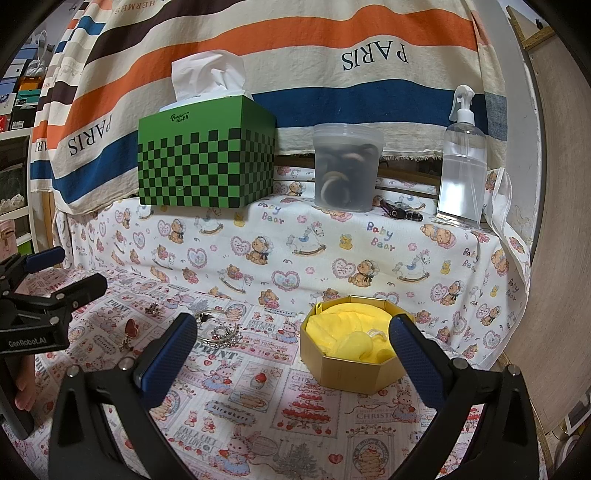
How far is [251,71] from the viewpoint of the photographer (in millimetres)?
276

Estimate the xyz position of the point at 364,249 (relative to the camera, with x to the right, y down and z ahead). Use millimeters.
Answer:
(81, 0, 250)

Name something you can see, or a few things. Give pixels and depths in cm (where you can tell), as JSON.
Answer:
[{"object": "small clear ring", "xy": [376, 333]}, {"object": "box", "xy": [351, 373], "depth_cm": 16.7}]

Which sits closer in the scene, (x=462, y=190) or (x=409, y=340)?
(x=409, y=340)

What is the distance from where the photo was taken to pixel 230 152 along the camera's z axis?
0.739 ft

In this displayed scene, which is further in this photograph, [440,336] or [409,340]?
[440,336]

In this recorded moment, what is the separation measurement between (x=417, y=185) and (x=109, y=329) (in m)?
0.49

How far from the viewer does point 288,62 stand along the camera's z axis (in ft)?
0.85

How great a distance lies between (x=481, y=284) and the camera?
0.679ft

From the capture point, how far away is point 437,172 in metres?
0.34

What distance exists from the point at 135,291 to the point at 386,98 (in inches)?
18.89

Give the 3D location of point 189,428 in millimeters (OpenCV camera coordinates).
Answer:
(-82, 141, 122)

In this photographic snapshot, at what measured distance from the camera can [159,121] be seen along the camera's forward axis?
223 millimetres

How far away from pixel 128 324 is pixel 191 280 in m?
0.13

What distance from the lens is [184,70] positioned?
0.790ft

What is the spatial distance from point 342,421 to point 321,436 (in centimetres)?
2.4

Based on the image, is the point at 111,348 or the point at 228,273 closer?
the point at 111,348

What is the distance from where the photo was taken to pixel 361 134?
8.75 inches
